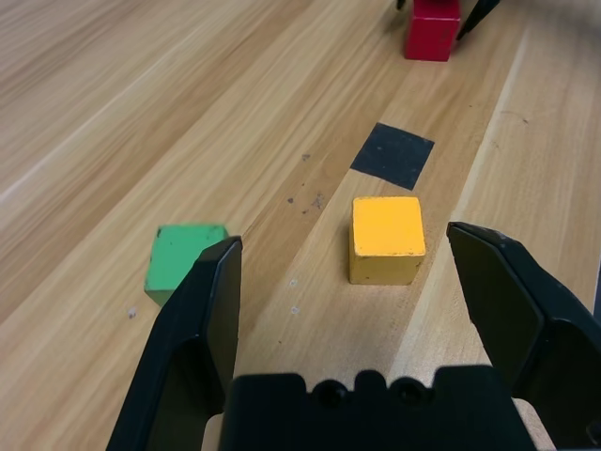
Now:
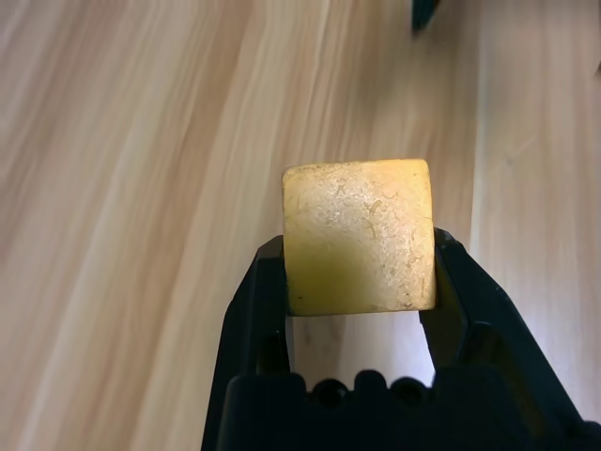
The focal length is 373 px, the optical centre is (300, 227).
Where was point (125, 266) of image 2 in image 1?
[152, 112]
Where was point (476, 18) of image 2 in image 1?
[522, 23]
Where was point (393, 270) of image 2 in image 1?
moved
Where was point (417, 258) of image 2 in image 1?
moved
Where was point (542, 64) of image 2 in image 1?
[572, 63]
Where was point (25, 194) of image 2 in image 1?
[93, 45]
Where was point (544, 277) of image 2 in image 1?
[535, 210]
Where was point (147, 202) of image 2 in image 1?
[193, 75]
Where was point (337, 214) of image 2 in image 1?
moved
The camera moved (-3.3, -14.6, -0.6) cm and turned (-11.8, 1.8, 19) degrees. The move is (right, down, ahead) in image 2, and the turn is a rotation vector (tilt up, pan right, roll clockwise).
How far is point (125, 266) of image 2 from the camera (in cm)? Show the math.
Same point in image 1: (152, 112)
Lens distortion: small
With the camera's turn undone = (152, 112) rotated by (11.8, -1.8, -19) degrees = (81, 84)
Shift in y = 84 − 266 = -182 px
Pixels from centre = 84 − 227 = -143 px
Depth = (focal length × move down − pixels from centre × move ahead) / shift = (373 × (-14.6) − (-143) × (-0.6)) / (-182) = (-5445.8 − 85.8) / (-182) = -5531.6 / (-182) = 30.4 cm
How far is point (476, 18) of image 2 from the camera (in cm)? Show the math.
Same point in image 1: (522, 23)
Lens distortion: small
With the camera's turn undone = (522, 23) rotated by (11.8, -1.8, -19) degrees = (440, -160)
Shift in y = -160 − 18 = -178 px
Pixels from centre = -160 − 227 = -387 px
Depth = (focal length × move down − pixels from centre × move ahead) / shift = (373 × (-14.6) − (-387) × (-0.6)) / (-178) = (-5445.8 − 232.2) / (-178) = -5678 / (-178) = 31.9 cm
